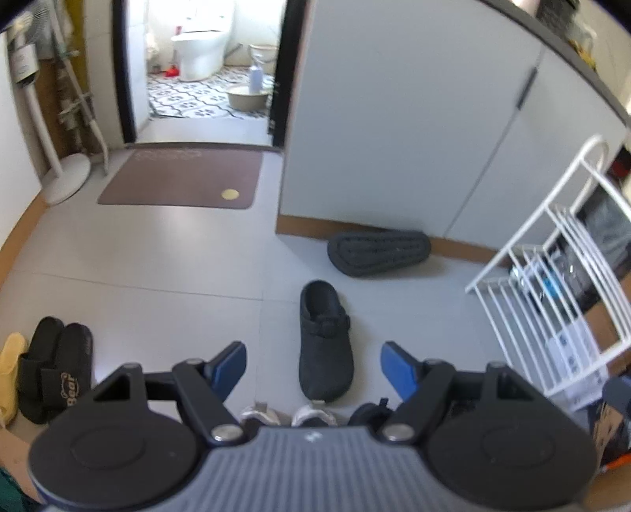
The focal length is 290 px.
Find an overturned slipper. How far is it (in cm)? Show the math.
Pixel: (379, 253)
Opposite edges: (377, 229), (382, 274)
Apparent size = sqrt((382 - 377)^2 + (274 - 229)^2) = 45 px
True size: about 12.4 cm
Depth = focal length * true size / apparent size = 290 * 12.4 / 45 = 79.9 cm
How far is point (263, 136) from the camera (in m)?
1.141
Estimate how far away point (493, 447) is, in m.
0.049
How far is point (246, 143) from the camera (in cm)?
108.4
